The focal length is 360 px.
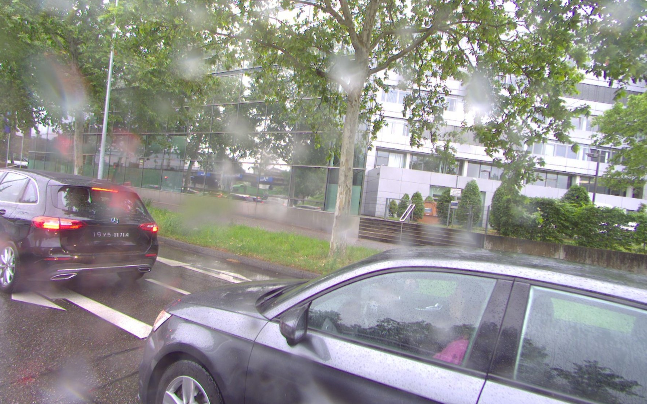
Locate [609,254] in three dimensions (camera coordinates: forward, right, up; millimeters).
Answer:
(13920, 11051, -1976)

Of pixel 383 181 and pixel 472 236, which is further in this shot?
pixel 383 181

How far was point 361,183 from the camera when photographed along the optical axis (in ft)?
63.7

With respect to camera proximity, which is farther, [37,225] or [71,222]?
[71,222]

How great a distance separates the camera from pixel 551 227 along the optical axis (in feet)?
50.1

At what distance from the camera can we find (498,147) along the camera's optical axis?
921cm

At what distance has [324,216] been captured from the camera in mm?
20573

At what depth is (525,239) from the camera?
15.7 m

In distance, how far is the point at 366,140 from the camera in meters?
13.2

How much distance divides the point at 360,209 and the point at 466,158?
30335mm

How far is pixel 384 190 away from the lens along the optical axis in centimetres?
3775

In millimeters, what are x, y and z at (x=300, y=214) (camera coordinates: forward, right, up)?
(21403, -1384, -745)

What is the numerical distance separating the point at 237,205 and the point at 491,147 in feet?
61.4

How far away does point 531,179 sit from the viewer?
28.0ft

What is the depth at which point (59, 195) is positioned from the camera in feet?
14.8

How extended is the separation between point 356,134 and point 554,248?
34.6ft

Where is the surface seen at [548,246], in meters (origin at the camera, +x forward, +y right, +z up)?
(14.97, 9.37, -1.78)

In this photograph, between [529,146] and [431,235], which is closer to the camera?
[529,146]

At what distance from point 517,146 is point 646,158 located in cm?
2274

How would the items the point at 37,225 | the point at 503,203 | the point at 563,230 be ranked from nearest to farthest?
1. the point at 37,225
2. the point at 563,230
3. the point at 503,203

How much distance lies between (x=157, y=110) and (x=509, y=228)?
17788 millimetres

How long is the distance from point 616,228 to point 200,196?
23.7 meters

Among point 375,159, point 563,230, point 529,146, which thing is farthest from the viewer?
point 375,159
